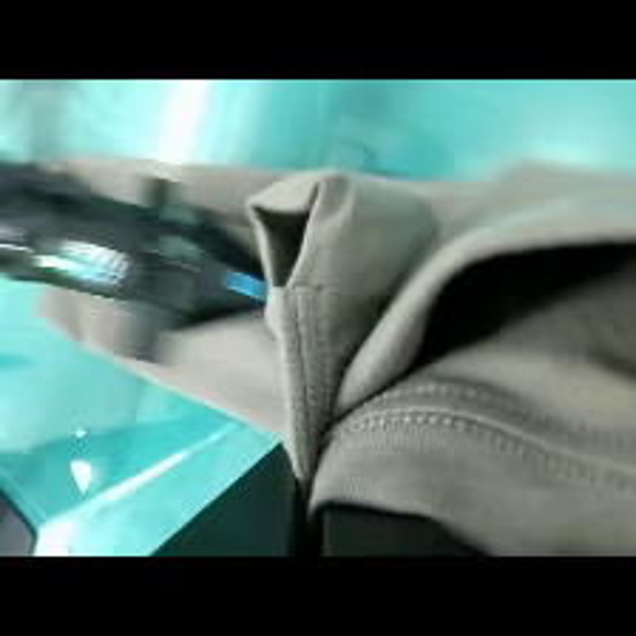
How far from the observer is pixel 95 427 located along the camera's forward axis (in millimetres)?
606

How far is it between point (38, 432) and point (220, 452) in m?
0.255

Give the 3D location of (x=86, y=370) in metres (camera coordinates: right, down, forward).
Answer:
(-0.176, 0.016, 0.605)

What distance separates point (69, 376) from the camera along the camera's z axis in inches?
24.49

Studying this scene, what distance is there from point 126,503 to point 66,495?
0.302 feet

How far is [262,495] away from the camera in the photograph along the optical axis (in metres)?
0.126

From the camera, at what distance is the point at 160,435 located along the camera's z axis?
550 mm

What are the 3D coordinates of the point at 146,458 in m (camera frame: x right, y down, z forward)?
(-0.113, 0.091, 0.564)

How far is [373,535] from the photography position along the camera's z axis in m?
0.109

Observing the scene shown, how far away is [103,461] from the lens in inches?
23.75

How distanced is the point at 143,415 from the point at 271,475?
442mm

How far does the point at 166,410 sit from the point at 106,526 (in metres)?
0.148

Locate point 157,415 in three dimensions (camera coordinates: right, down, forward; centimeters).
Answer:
(-10.0, 5.3, 55.0)

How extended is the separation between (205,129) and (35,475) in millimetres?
405

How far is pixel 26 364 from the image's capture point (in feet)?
2.185

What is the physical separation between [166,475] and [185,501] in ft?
0.097

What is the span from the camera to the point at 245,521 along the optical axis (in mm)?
116

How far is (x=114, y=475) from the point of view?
59.5cm
